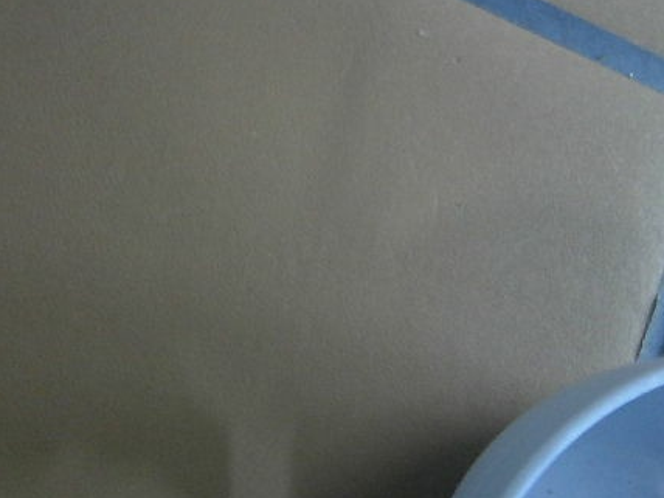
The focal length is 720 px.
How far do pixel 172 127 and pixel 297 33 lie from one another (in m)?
0.04

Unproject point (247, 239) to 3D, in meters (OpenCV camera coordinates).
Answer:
(-0.023, -0.003, 0.195)

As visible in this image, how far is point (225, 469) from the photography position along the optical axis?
194mm

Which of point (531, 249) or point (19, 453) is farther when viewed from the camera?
point (531, 249)

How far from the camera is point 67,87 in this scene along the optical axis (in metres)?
0.19

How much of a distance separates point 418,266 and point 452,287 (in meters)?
0.01

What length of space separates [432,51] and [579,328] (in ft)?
0.30

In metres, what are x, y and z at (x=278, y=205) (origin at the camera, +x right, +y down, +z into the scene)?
(-0.015, -0.012, 0.196)

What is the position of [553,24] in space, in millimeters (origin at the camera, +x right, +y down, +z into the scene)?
(65, -66, 210)

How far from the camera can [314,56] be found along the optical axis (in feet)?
0.65

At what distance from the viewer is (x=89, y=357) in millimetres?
188

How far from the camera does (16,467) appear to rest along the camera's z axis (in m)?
0.18

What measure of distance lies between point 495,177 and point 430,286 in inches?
1.40

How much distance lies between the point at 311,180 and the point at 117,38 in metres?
0.06

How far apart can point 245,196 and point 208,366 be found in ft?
0.15

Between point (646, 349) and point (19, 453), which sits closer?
point (19, 453)

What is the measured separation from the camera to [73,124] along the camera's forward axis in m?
0.19

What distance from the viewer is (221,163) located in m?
0.19

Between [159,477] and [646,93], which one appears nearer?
[159,477]

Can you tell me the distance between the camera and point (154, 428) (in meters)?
0.19

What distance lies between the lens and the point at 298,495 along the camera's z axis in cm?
19.9
